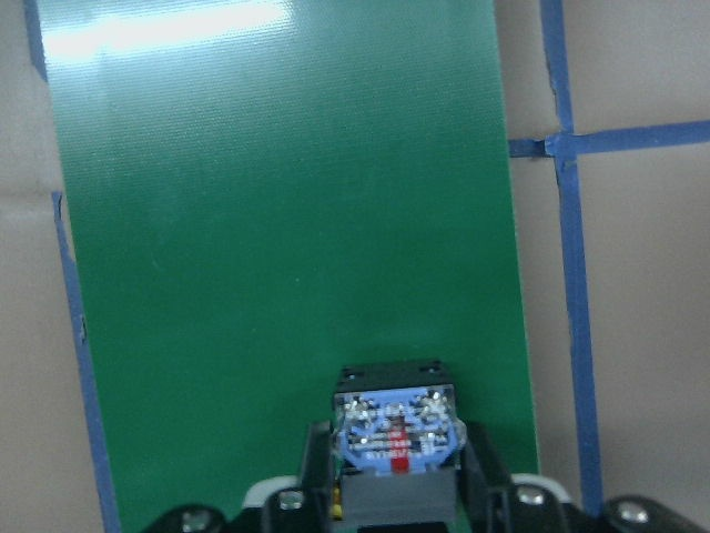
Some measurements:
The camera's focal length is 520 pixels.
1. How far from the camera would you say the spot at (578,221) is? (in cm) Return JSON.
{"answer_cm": 24.1}
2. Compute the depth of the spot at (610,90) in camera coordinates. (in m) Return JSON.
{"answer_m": 0.236}
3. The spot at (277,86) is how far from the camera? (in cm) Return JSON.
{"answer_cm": 17.2}
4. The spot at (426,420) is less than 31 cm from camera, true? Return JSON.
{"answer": true}
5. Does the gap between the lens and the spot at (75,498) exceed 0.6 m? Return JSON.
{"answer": false}
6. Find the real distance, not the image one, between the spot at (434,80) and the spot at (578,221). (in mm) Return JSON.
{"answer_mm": 113}
